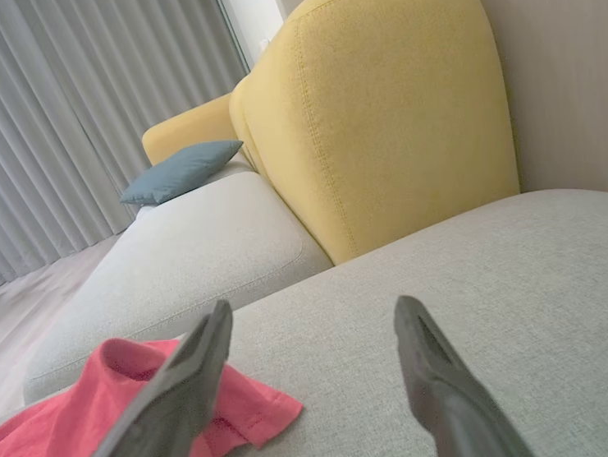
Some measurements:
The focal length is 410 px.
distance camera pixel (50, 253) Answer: Around 360.0 centimeters.
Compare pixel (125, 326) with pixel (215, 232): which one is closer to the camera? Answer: Should be pixel (125, 326).
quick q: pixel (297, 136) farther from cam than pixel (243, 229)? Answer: No
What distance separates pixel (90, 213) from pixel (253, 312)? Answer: approx 364.4 centimeters
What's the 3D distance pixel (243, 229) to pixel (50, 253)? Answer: roughly 349.5 centimeters
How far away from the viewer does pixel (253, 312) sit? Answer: 44.4 centimeters or so.
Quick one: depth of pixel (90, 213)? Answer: I'd estimate 359.6 centimeters.
